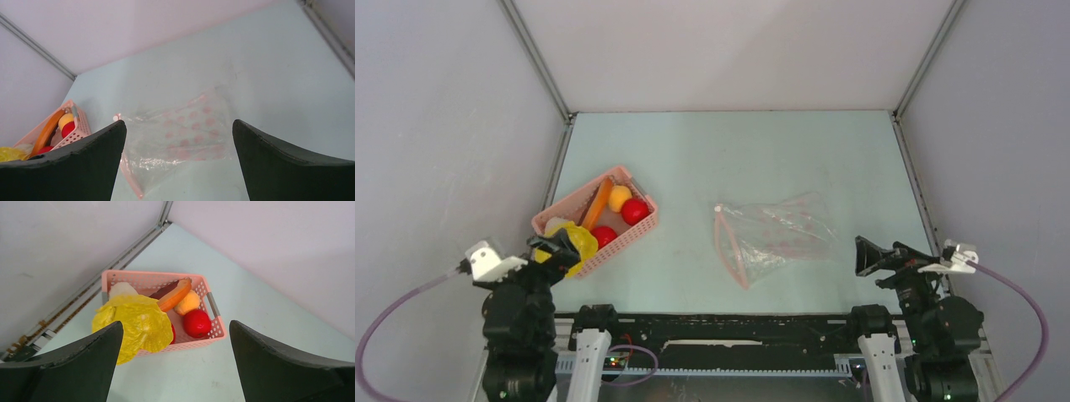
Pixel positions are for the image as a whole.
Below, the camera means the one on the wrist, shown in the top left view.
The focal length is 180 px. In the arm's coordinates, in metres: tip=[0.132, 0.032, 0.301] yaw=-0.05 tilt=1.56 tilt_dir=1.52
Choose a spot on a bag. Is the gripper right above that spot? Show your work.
Bag: pixel (179, 138)
Where the gripper would land: (240, 194)
Error right in the picture ≈ -0.131 m
Error up in the picture ≈ 0.152 m
Picture right, in the arm's axes = (cos(yaw), sin(yaw)) = (cos(-0.05), sin(-0.05)) = (0.999, -0.050)
Picture up, in the arm's axes = (-sin(yaw), cos(yaw)) = (0.050, 0.999)
Move = error right · picture right + error up · picture up = -0.131 · (0.999, -0.050) + 0.152 · (0.050, 0.999) = (-0.123, 0.158) m
New position = tip + move = (0.132, 0.032) + (-0.123, 0.158) = (0.009, 0.190) m
Distance to move = √((-0.123)² + 0.158²) = 0.200 m
Lined up (within 0.02 m)? 0.200 ≥ 0.02, so no
